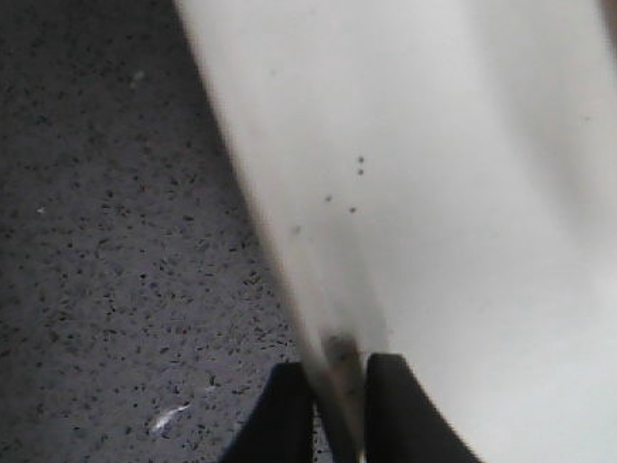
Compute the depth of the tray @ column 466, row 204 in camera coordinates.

About 137 mm

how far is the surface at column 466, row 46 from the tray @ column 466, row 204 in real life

About 30 mm

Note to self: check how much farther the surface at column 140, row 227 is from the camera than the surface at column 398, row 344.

About 110 mm

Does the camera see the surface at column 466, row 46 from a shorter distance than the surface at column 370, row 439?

Nope

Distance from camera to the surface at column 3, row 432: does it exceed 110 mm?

Yep

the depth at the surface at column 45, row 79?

About 243 mm

